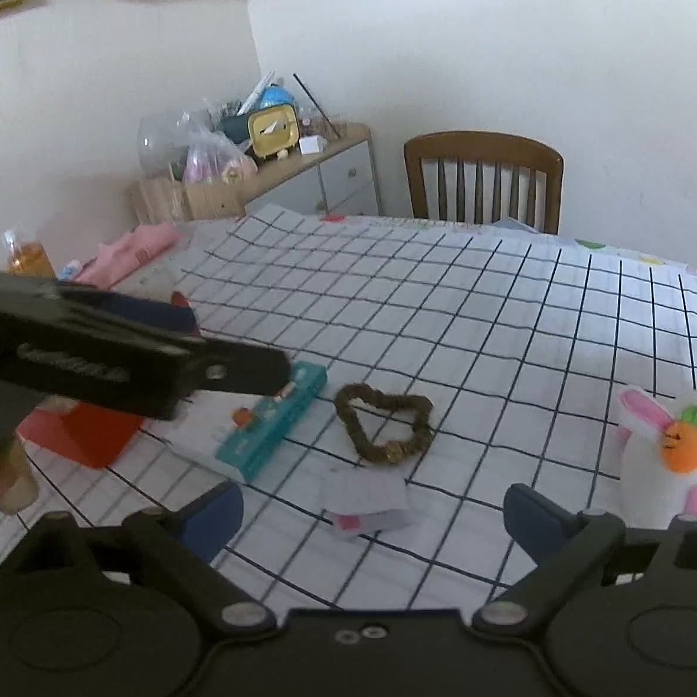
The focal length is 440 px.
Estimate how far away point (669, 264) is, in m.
0.439
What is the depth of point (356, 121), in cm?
114.0
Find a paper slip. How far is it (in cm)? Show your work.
Location: (363, 500)
Edge pixels: (324, 506), (407, 492)
Apparent span = sqrt((407 - 324)**2 + (506 - 492)**2) = 84 px
Real span ~ 5.0 cm
Distance = focal length * real span / apparent span = 440 * 5.0 / 84 = 26.2 cm
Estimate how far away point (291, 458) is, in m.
0.305
